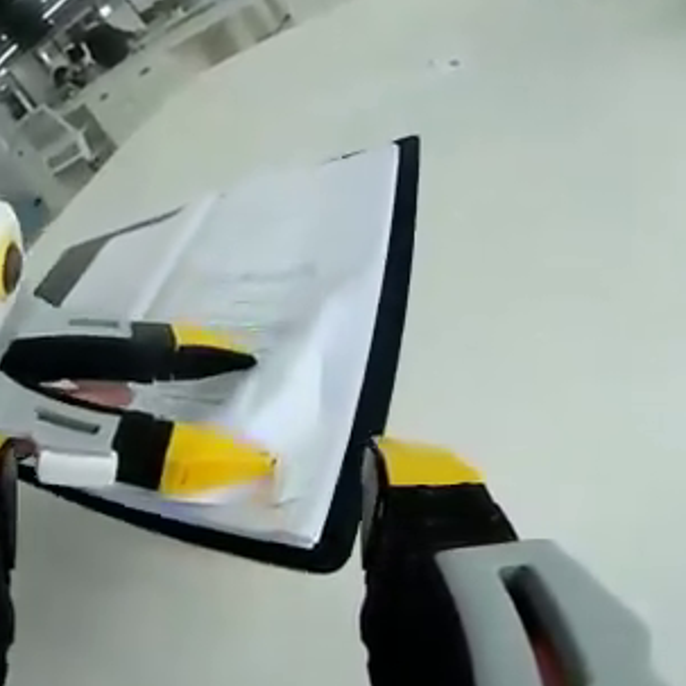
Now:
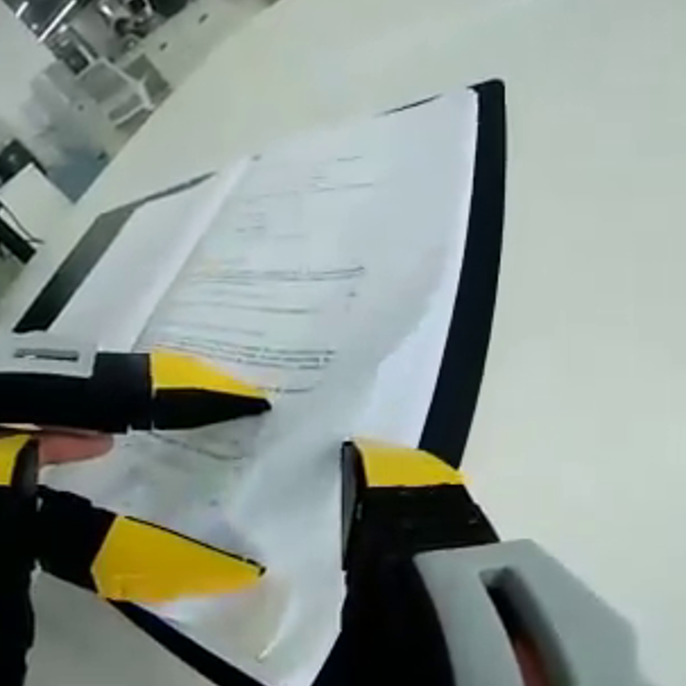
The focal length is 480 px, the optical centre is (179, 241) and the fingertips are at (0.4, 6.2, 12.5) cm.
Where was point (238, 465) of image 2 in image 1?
[235, 403]
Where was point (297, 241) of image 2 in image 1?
[260, 254]
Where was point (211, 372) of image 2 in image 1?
[216, 335]
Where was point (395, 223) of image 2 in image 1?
[333, 240]
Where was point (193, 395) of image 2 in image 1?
[205, 350]
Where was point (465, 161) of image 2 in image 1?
[387, 197]
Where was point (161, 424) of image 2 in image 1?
[178, 375]
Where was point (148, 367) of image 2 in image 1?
[171, 332]
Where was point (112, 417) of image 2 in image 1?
[143, 369]
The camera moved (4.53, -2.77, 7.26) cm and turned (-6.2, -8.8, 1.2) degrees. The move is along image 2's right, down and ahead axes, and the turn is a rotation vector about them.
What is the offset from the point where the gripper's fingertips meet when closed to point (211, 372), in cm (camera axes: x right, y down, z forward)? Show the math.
In image 1: (216, 335)
Lens distortion: small
Without the rotation = (216, 335) rotated by (6.2, 8.8, -1.2) degrees = (292, 282)
Shift in y = 282 - 372 = -90 px
Pixels from centre = 282 - 241 = 41 px
Depth = (focal length * move down - pixels from centre * move ahead) / shift = (480 * (-2.77) - 41 * 7.26) / (-90) = (-1329.6 - 297.66) / (-90) = -1627.26 / (-90) = 18.1 cm
Right of the camera: about 1.3 cm
Down from the camera: about 5.1 cm
From the fingertips = (right, down, depth) - fingertips = (1.3, 5.1, 18.1) - (0.4, 6.2, 12.5) = (0.9, -1.1, 5.6) cm
Between the fingers? no
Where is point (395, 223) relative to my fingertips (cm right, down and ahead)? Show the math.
In image 1: (333, 240)
Lens distortion: noticeable, but triangulation still works here
Without the rotation = (333, 240) rotated by (6.2, 8.8, -1.2) degrees = (420, 182)
Shift in y = 182 - 223 = -41 px
Pixels from centre = 182 - 241 = -59 px
Depth = (focal length * move down - pixels from centre * move ahead) / shift = (480 * (-2.77) - (-59) * 7.26) / (-41) = (-1329.6 - (-428.34)) / (-41) = -901.26 / (-41) = 22.0 cm
Right of the camera: about 10.7 cm
Down from the camera: about -0.9 cm
From the fingertips = (right, down, depth) - fingertips = (10.7, -0.9, 22.0) - (0.4, 6.2, 12.5) = (10.3, -7.1, 9.5) cm
Between the fingers? no
